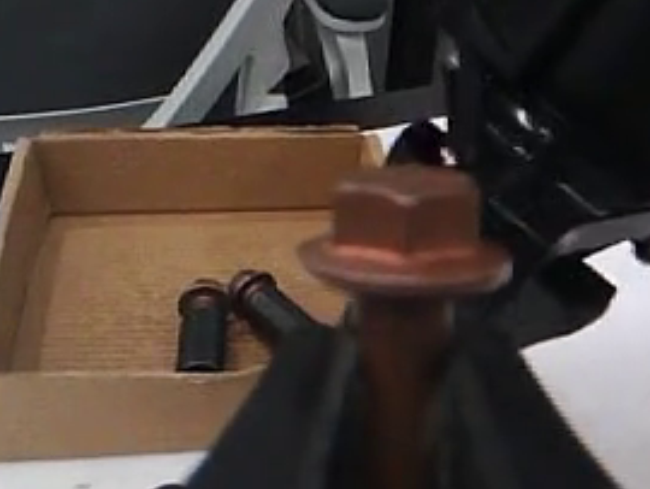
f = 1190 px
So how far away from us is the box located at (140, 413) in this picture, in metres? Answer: It's roughly 0.408 m from the lens.
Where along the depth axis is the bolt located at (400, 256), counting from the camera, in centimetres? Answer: It's roughly 11.4 cm from the lens.
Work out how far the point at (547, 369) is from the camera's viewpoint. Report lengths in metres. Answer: About 0.466 m from the camera.
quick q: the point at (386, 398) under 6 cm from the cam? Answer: nope
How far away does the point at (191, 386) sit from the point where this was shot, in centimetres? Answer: About 40.4 cm.
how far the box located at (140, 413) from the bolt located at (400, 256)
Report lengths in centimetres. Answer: Close to 30.7 cm.
